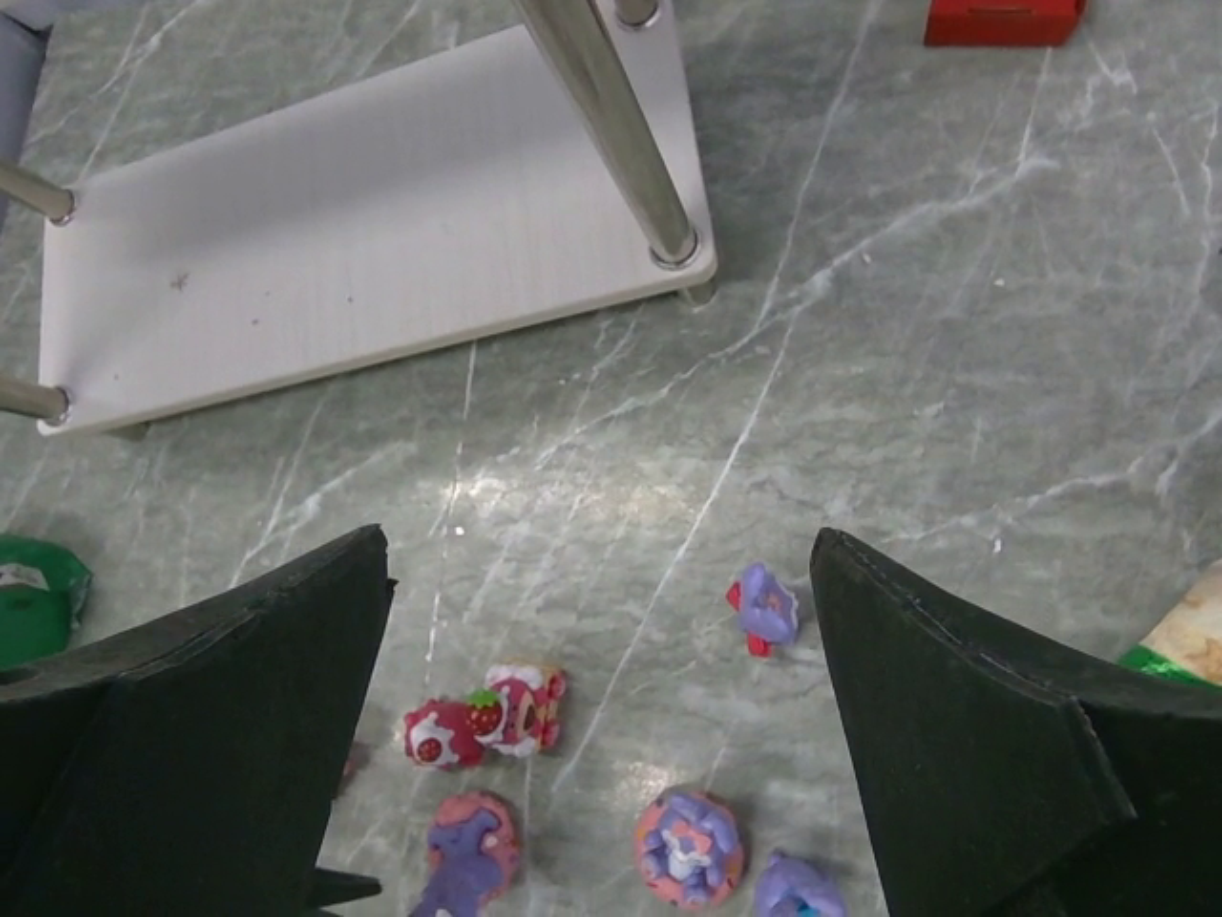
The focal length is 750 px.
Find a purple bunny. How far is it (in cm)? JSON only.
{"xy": [791, 889], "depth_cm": 36.3}
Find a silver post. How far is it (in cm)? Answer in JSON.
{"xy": [569, 33], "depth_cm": 24.9}
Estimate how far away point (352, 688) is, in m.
0.13
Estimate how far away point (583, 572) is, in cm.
47.6
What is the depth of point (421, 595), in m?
0.50
